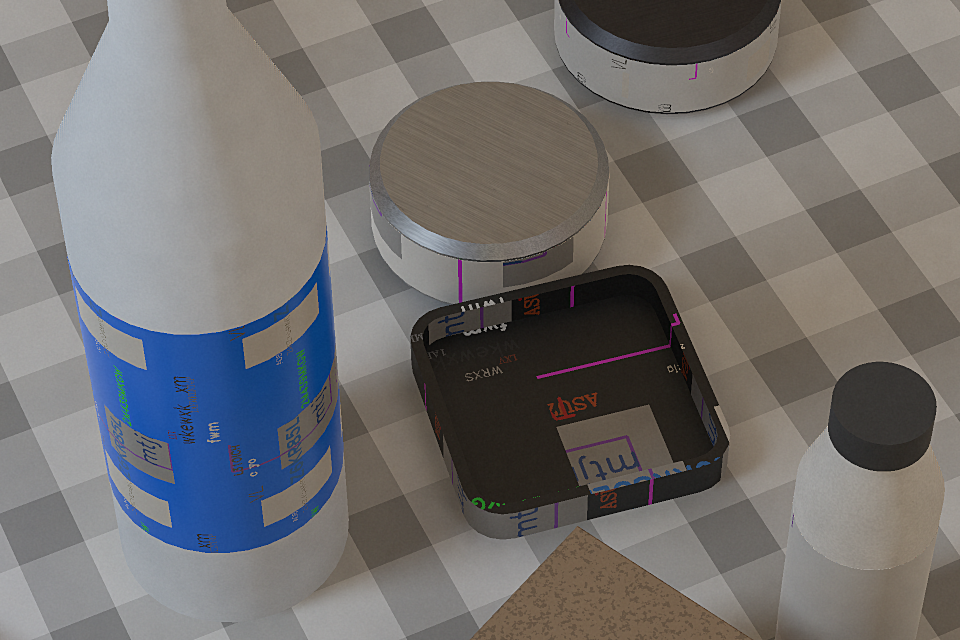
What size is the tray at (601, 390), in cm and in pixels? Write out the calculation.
Real size ~ 9.4 cm
Edge pixels: (434, 433), (701, 366)
Apparent size = sqrt((701 - 434)**2 + (433 - 366)**2) = 275 px
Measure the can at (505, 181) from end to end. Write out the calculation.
Real size ~ 8.5 cm
Edge pixels: (371, 213), (607, 158)
Apparent size = sqrt((607 - 371)**2 + (213 - 158)**2) = 242 px
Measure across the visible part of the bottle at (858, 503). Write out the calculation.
Real size ~ 4.3 cm
Edge pixels: (794, 495), (940, 515)
Apparent size = sqrt((940 - 794)**2 + (515 - 495)**2) = 147 px
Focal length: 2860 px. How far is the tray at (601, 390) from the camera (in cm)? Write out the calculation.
Depth = focal length * real size / apparent size = 2860 * 9.4 / 275 = 97.8 cm
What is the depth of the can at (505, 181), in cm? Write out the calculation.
Depth = focal length * real size / apparent size = 2860 * 8.5 / 242 = 100.5 cm
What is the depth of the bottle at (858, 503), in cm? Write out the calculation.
Depth = focal length * real size / apparent size = 2860 * 4.3 / 147 = 83.7 cm
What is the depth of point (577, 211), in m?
0.994
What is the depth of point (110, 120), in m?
0.774
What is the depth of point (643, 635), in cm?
83.9
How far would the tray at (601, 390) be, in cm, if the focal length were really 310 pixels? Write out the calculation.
Depth = focal length * real size / apparent size = 310 * 9.4 / 275 = 10.6 cm
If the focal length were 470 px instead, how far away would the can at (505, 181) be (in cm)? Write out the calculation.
Depth = focal length * real size / apparent size = 470 * 8.5 / 242 = 16.5 cm
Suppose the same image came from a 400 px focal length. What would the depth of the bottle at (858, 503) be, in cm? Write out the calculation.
Depth = focal length * real size / apparent size = 400 * 4.3 / 147 = 11.7 cm
